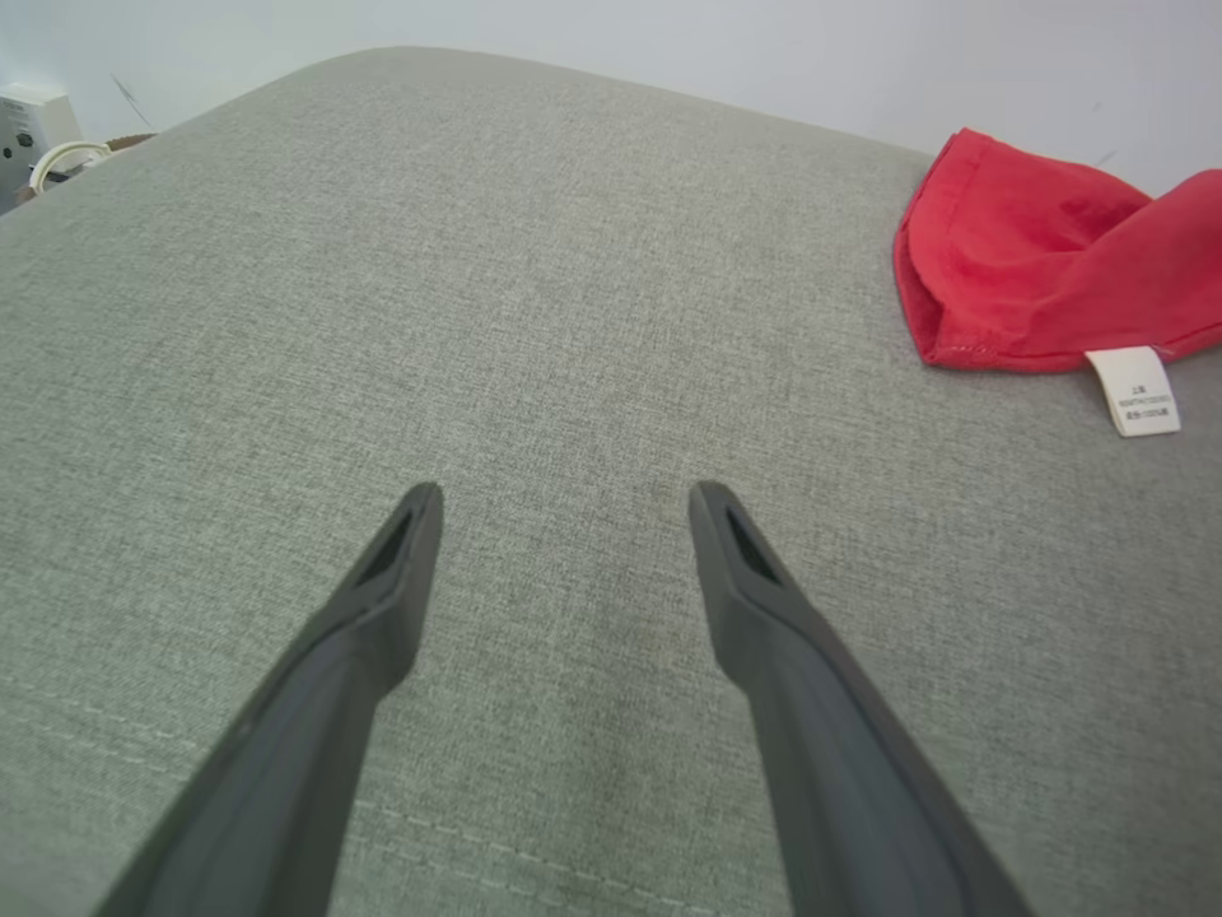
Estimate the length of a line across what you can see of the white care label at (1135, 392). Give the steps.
Physical size ≈ 3.1 cm
Opposite edges: (1120, 349), (1150, 435)
Apparent size = sqrt((1150 - 1120)^2 + (435 - 349)^2) = 91 px
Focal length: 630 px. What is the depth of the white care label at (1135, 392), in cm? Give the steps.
Depth = focal length * physical size / apparent size = 630 * 3.1 / 91 = 21.5 cm
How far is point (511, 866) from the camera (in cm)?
12.5
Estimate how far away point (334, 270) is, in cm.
21.9
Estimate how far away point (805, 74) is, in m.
0.538
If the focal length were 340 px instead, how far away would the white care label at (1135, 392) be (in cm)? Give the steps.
Depth = focal length * physical size / apparent size = 340 * 3.1 / 91 = 11.6 cm
